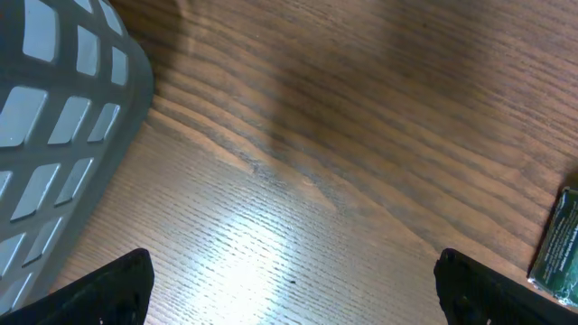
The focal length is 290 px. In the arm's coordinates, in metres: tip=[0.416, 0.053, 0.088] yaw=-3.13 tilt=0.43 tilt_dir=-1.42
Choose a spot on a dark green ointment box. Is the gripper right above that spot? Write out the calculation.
Dark green ointment box: at (553, 278)
Where the gripper would land: (299, 209)
Error right in the picture ≈ 0.151 m
Error up in the picture ≈ -0.035 m
Picture right, in the arm's axes = (cos(yaw), sin(yaw)) = (cos(-3.13), sin(-3.13)) = (-1.000, -0.012)
Picture up, in the arm's axes = (-sin(yaw), cos(yaw)) = (0.012, -1.000)
Move = error right · picture right + error up · picture up = 0.151 · (-1.000, -0.012) + (-0.035) · (0.012, -1.000) = (-0.151, 0.033) m
New position = tip + move = (0.416, 0.053) + (-0.151, 0.033) = (0.265, 0.086) m
Distance to move = √((-0.151)² + 0.033²) = 0.155 m
Lined up (within 0.02 m)? 0.155 ≥ 0.02, so no
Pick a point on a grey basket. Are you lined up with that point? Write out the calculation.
Grey basket: at (77, 75)
Where the gripper would land: (299, 209)
Error right in the picture ≈ -0.090 m
Error up in the picture ≈ 0.069 m
Picture right, in the arm's axes = (cos(yaw), sin(yaw)) = (cos(-3.13), sin(-3.13)) = (-1.000, -0.012)
Picture up, in the arm's axes = (-sin(yaw), cos(yaw)) = (0.012, -1.000)
Move = error right · picture right + error up · picture up = -0.090 · (-1.000, -0.012) + 0.069 · (0.012, -1.000) = (0.091, -0.068) m
New position = tip + move = (0.416, 0.053) + (0.091, -0.068) = (0.507, -0.015) m
Distance to move = √(0.091² + (-0.068)²) = 0.114 m
Lined up (within 0.02 m)? 0.114 ≥ 0.02, so no
